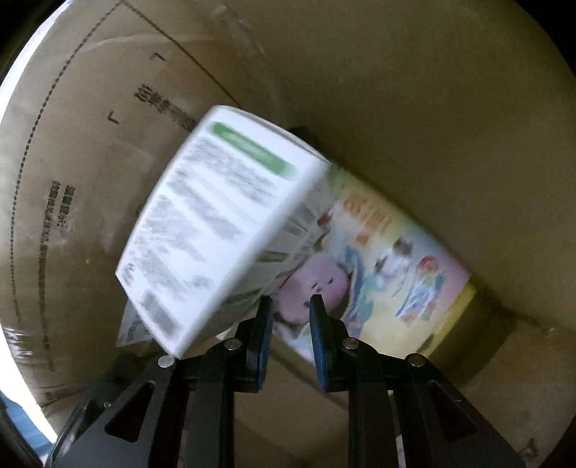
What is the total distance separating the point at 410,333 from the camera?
14.1 cm

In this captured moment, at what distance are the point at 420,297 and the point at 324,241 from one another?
8.5cm

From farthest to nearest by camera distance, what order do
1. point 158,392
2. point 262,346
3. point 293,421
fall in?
1. point 293,421
2. point 262,346
3. point 158,392

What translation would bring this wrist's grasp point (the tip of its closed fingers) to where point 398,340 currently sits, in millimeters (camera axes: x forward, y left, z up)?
(15, -84, -39)

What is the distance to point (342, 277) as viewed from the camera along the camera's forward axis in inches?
6.07

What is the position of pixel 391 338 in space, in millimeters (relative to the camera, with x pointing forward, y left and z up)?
(146, -80, -74)

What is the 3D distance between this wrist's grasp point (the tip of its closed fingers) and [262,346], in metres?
0.053

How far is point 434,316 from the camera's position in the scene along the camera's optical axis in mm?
136

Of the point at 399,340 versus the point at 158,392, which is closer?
the point at 158,392

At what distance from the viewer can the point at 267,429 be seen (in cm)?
19.6

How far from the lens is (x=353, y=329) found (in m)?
0.154

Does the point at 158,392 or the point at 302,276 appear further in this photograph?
the point at 302,276

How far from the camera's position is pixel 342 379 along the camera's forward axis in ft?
0.214

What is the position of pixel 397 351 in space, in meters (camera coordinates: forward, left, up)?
(0.144, -0.086, -0.086)

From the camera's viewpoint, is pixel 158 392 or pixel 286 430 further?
pixel 286 430

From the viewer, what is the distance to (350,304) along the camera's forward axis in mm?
154

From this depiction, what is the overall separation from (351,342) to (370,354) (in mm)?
10

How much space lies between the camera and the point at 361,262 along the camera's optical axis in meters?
0.152

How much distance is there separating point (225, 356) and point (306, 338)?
0.312 feet

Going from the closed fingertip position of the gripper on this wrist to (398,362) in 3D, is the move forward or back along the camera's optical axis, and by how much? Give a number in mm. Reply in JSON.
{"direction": "back", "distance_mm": 62}

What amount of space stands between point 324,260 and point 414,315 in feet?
0.271

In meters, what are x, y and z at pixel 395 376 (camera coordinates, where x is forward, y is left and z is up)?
(0.062, -0.038, -0.048)

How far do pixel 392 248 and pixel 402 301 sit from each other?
0.040 m

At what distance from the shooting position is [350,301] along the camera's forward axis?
154 mm

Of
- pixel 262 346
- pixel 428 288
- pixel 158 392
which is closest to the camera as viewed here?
pixel 158 392

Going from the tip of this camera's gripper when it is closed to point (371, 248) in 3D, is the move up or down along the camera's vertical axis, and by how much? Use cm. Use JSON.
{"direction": "up", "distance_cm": 3.2}
